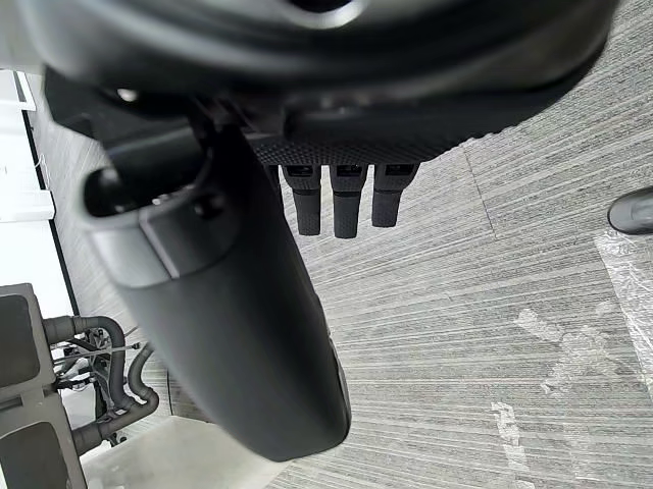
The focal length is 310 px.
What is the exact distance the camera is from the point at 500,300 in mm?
597

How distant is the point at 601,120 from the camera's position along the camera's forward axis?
17.98 inches

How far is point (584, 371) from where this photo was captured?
0.534m

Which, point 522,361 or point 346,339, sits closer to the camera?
point 522,361

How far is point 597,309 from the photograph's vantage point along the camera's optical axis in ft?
1.669

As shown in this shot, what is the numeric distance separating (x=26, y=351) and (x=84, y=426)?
311mm

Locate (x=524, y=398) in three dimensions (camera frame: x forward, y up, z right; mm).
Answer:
(600, -293, 375)

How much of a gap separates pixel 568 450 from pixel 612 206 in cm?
45.2

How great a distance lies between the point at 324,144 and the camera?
0.215 feet

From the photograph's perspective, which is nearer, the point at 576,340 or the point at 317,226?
the point at 317,226

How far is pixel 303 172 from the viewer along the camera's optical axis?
0.390 feet

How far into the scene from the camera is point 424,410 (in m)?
0.738

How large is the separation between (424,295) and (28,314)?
0.999 meters

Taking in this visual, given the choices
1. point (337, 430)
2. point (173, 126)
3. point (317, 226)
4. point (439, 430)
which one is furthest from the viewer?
point (439, 430)

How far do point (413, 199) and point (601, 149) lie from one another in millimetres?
311

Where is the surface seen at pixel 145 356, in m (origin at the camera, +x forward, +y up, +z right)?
(1.057, -0.368, -0.645)

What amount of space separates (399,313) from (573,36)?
0.729 meters

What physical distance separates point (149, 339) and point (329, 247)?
785 millimetres

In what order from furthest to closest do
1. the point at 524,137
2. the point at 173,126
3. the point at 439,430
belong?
the point at 439,430 > the point at 524,137 > the point at 173,126

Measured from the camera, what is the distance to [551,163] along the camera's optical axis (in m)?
0.507

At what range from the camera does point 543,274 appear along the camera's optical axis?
54.6cm

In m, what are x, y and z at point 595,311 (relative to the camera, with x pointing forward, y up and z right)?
(0.511, -0.104, 0.439)

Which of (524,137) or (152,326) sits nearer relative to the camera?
(152,326)
